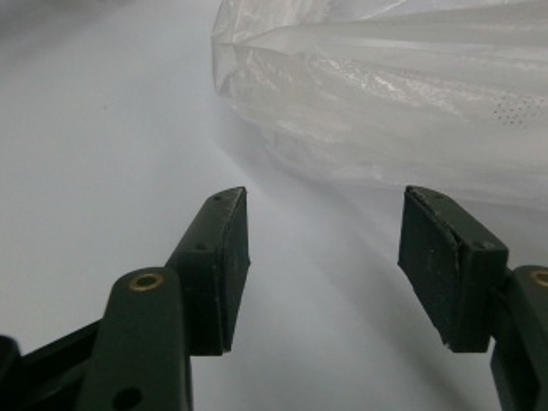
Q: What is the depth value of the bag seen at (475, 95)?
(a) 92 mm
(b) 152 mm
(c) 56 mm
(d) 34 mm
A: (a)
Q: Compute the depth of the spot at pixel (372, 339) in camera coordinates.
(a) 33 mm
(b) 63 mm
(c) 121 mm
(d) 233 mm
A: (c)
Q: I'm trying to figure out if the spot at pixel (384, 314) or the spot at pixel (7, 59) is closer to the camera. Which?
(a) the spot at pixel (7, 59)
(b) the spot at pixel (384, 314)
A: (b)
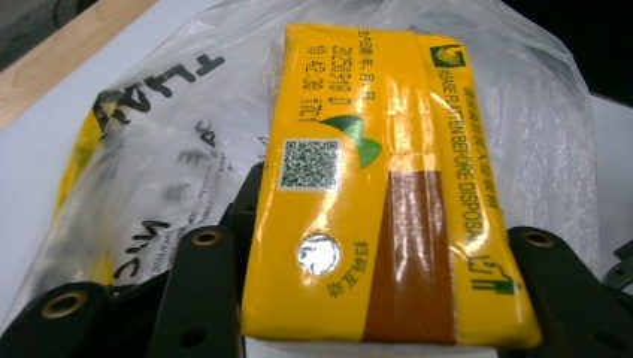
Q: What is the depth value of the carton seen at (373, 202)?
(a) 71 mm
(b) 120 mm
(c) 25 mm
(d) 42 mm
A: (a)
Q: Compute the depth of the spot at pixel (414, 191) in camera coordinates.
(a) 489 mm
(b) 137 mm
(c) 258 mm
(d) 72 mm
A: (d)
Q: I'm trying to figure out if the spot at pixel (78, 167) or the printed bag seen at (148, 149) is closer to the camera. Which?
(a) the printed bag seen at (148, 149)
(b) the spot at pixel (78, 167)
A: (b)
